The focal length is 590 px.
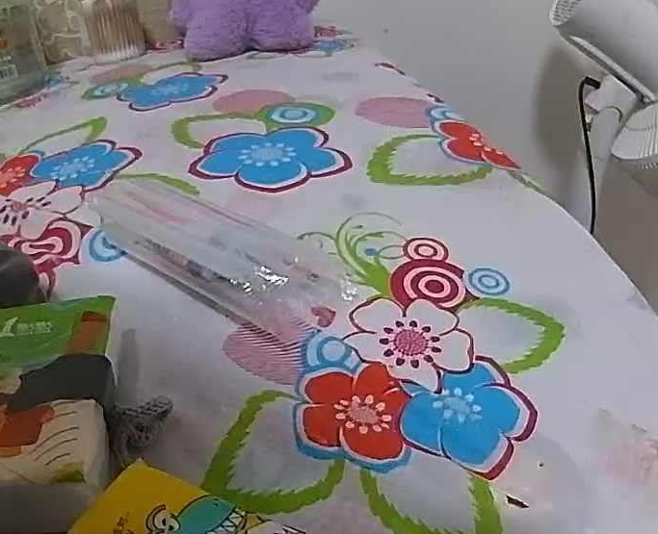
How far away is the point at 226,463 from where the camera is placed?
0.145 m

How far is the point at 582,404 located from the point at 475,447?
4.0 centimetres

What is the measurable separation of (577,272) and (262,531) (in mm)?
168

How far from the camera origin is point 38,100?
480 millimetres

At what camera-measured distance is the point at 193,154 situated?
31.8 centimetres

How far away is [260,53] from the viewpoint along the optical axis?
1.736ft

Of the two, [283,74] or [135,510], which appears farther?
[283,74]

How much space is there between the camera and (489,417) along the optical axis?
15.8 cm

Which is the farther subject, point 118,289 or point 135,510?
point 118,289

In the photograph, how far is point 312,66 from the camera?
0.467 metres

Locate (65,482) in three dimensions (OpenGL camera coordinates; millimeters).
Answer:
(-54, -43, -107)

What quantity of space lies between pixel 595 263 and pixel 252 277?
5.40 inches

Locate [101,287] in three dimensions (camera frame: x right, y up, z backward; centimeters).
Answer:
(-8.6, -0.6, -21.4)

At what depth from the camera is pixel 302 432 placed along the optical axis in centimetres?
15.4

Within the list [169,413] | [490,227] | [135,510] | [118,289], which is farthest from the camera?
[490,227]

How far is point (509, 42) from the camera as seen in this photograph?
0.726 metres

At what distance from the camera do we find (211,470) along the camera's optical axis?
14.3 centimetres

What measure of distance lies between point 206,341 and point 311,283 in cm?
4.3

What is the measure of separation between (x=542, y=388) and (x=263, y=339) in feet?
0.289

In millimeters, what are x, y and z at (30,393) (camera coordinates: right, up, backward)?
(-72, -29, -129)

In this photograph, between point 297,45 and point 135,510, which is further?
point 297,45

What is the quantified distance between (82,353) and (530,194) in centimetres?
21.3

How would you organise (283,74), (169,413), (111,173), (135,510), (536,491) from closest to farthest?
(135,510), (536,491), (169,413), (111,173), (283,74)
